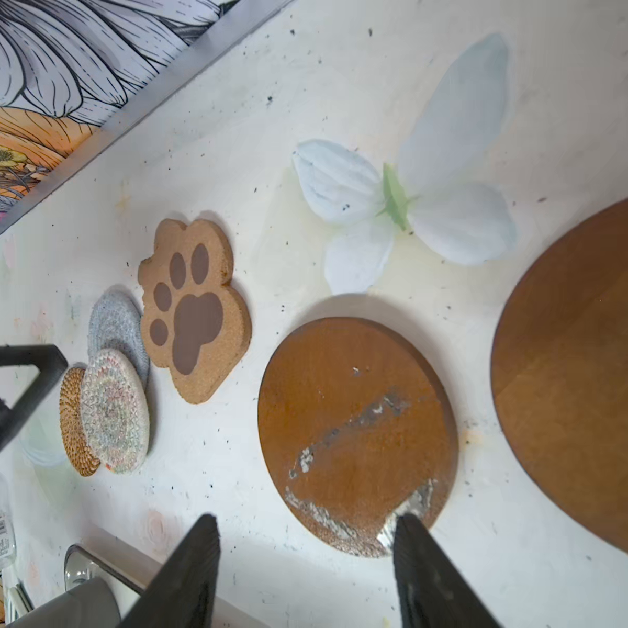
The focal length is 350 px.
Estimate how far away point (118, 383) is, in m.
0.302
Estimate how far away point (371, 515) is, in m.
0.164
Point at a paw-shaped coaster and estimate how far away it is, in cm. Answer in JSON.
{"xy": [195, 321], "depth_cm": 24.5}
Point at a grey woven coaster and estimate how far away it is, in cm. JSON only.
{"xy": [114, 321], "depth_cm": 31.7}
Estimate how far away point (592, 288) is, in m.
0.115
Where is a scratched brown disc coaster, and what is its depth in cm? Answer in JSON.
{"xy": [359, 441], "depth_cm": 16.6}
